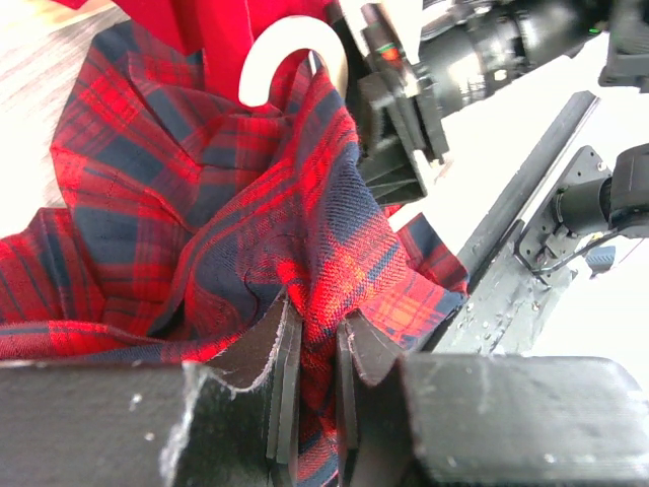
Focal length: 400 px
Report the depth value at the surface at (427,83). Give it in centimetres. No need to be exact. From the lens, the surface at (427,83) is about 21 centimetres away.
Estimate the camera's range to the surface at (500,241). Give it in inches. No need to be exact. Along the camera's viewing axis, the surface at (500,241) is 19 inches out.
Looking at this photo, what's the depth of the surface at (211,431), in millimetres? The z-distance from the camera to the surface at (211,431) is 40 millimetres.
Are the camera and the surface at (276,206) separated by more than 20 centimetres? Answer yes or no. No.
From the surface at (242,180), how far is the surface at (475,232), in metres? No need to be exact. A string stretched from the surface at (242,180) to the surface at (475,232) would measure 0.28 metres.
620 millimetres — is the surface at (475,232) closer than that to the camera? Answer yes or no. Yes.
